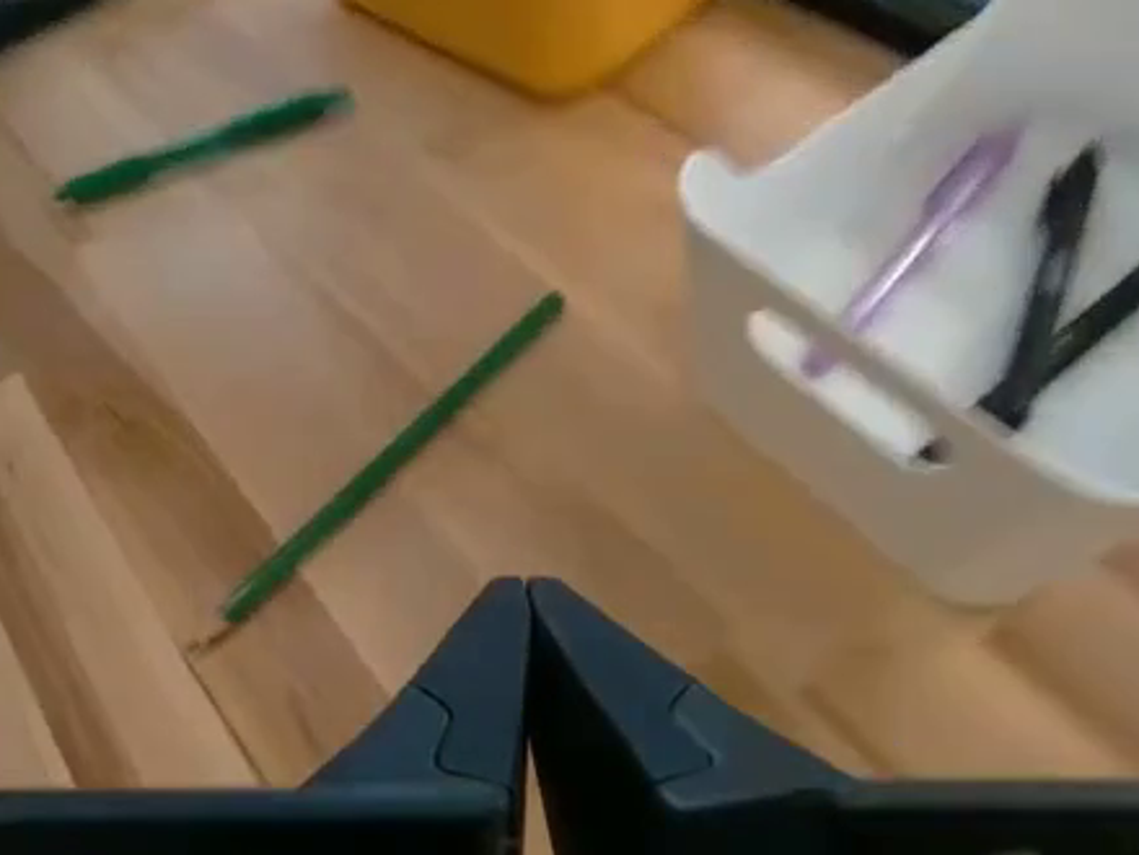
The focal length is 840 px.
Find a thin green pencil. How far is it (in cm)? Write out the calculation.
Location: (337, 514)
Endpoints: (224, 619), (563, 298)
Apparent span = √((563 - 224)² + (619 - 298)²) = 467 px
Actual span ≈ 16.0 cm
Distance from the camera = focal length · actual span / apparent span = 840 · 16.0 / 467 = 28.8 cm
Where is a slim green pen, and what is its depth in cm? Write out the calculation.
Location: (301, 112)
Endpoints: (59, 199), (347, 96)
Apparent span = √((347 - 59)² + (199 - 96)²) = 306 px
Actual span ≈ 13.6 cm
Distance from the camera = focal length · actual span / apparent span = 840 · 13.6 / 306 = 37.3 cm
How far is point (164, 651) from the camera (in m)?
0.26
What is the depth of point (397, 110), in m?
0.37
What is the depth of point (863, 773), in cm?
21.3
